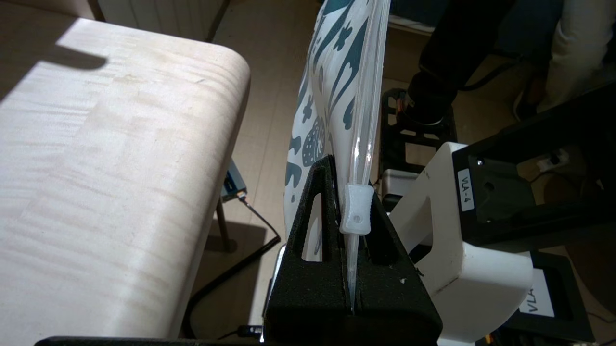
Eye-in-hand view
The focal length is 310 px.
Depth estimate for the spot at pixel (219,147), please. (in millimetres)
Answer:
Around 332 millimetres.
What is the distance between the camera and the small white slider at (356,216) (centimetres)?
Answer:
Around 9.1 centimetres.
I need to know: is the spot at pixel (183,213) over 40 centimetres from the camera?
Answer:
No.
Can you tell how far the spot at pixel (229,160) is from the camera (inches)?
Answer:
Around 14.1 inches.
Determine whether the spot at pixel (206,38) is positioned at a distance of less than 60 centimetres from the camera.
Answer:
No.
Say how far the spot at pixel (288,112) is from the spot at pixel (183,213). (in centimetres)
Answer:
Around 113.7 centimetres.
